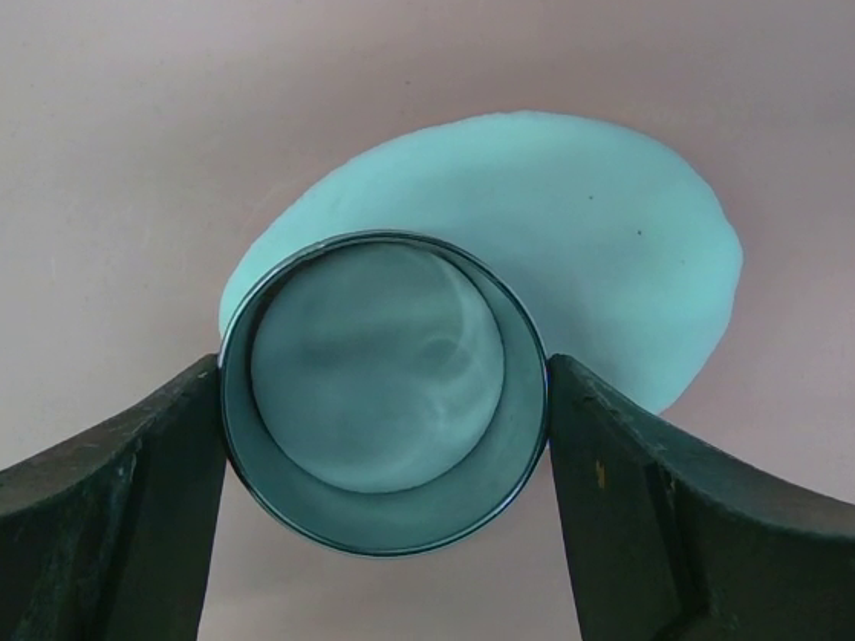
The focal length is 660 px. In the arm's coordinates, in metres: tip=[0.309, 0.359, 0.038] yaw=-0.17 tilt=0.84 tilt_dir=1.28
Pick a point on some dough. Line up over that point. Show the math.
Dough: at (375, 346)
Spot straight below the gripper: (387, 361)
Gap right in the picture: about -0.003 m
Gap up in the picture: about 0.004 m
Picture right, in the arm's axes = (cos(yaw), sin(yaw)) = (cos(-0.17), sin(-0.17)) = (0.986, -0.169)
Picture up, in the arm's axes = (-sin(yaw), cos(yaw)) = (0.169, 0.986)
Move = gap right * picture right + gap up * picture up = -0.003 * (0.986, -0.169) + 0.004 * (0.169, 0.986) = (-0.002, 0.004) m
Goal = tip + move = (0.309, 0.359) + (-0.002, 0.004) = (0.307, 0.363) m
Length of the move = sqrt((-0.002)^2 + 0.004^2) = 0.004 m
Lined up already (within 0.02 m)? 0.004 < 0.02, so yes
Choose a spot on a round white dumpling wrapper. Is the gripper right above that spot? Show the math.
Round white dumpling wrapper: at (555, 193)
Spot straight below the gripper: (387, 361)
Gap right in the picture: about 0.040 m
Gap up in the picture: about 0.040 m
Picture right, in the arm's axes = (cos(yaw), sin(yaw)) = (cos(-0.17), sin(-0.17)) = (0.986, -0.169)
Picture up, in the arm's axes = (-sin(yaw), cos(yaw)) = (0.169, 0.986)
Move = gap right * picture right + gap up * picture up = 0.040 * (0.986, -0.169) + 0.040 * (0.169, 0.986) = (0.046, 0.033) m
Goal = tip + move = (0.309, 0.359) + (0.046, 0.033) = (0.355, 0.392) m
Length of the move = sqrt(0.046^2 + 0.033^2) = 0.057 m
Lined up (within 0.02 m)? 0.057 >= 0.02, so no
